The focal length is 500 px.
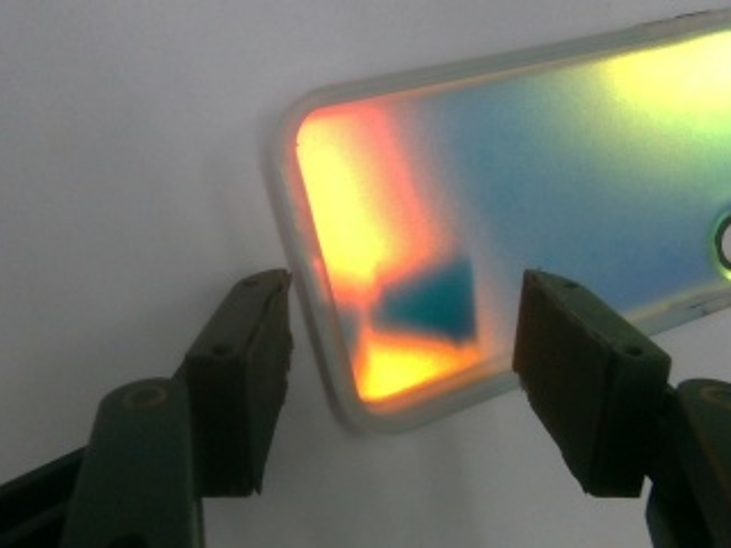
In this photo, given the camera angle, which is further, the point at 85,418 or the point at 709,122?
the point at 709,122

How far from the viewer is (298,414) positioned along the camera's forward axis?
109 millimetres

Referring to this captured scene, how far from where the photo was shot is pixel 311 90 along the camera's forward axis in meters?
0.11

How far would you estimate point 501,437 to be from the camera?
0.13 m

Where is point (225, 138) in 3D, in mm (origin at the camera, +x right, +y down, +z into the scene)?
(-29, -29, 104)

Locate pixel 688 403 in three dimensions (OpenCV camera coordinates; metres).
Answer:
(0.041, 0.017, 0.064)

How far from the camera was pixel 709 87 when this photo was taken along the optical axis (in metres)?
0.14

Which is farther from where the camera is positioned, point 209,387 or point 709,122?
point 709,122

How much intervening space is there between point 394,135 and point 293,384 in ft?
0.20

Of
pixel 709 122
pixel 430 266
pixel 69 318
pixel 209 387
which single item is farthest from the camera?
pixel 709 122

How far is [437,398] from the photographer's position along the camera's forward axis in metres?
0.13

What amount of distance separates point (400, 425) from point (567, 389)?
2.14 inches

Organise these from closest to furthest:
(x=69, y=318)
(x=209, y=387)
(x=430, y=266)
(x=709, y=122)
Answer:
(x=209, y=387) < (x=69, y=318) < (x=430, y=266) < (x=709, y=122)

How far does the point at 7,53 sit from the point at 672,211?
0.537ft

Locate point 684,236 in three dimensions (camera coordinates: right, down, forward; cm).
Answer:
(9.2, -1.1, 14.4)

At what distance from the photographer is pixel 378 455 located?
12.3 cm

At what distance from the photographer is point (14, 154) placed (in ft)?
0.30

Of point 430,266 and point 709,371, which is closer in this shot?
point 430,266

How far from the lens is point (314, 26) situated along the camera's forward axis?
107 millimetres

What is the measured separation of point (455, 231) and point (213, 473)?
0.08 m

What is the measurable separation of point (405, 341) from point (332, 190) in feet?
0.13

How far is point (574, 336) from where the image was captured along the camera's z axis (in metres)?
0.08

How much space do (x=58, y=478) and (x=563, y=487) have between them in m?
0.12
